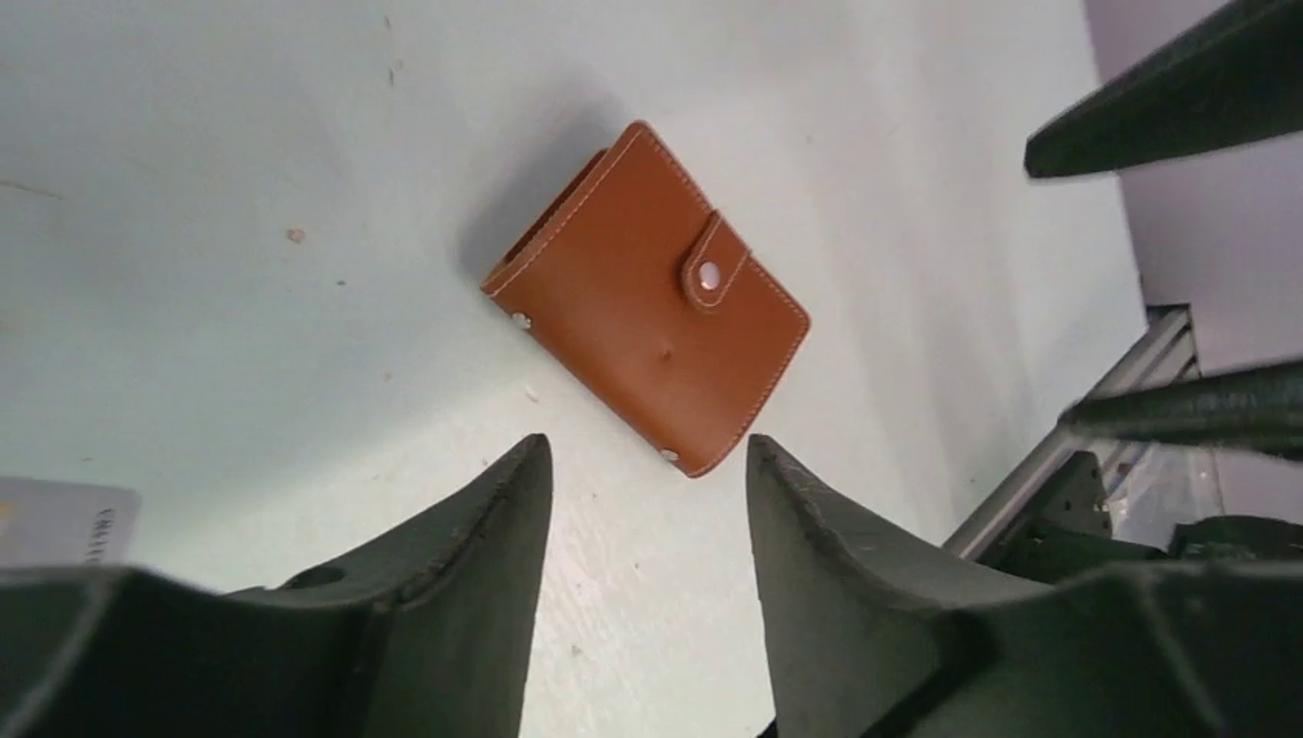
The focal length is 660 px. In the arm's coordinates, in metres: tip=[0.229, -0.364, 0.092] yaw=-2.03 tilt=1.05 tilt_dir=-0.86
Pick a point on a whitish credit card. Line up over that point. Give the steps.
Whitish credit card: at (65, 521)
Spot straight below the gripper: (507, 434)
Gap right in the picture ≈ -0.111 m
Gap up in the picture ≈ -0.018 m
Picture right, in the arm's axes = (cos(yaw), sin(yaw)) = (cos(-2.03), sin(-2.03)) = (-0.443, -0.896)
Picture up, in the arm's axes = (-sin(yaw), cos(yaw)) = (0.896, -0.443)
Move = gap right · picture right + gap up · picture up = -0.111 · (-0.443, -0.896) + (-0.018) · (0.896, -0.443) = (0.033, 0.107) m
New position = tip + move = (0.229, -0.364) + (0.033, 0.107) = (0.262, -0.257) m
Length of the move = √(0.033² + 0.107²) = 0.112 m
Already lined up (within 0.02 m)? 0.112 ≥ 0.02, so no
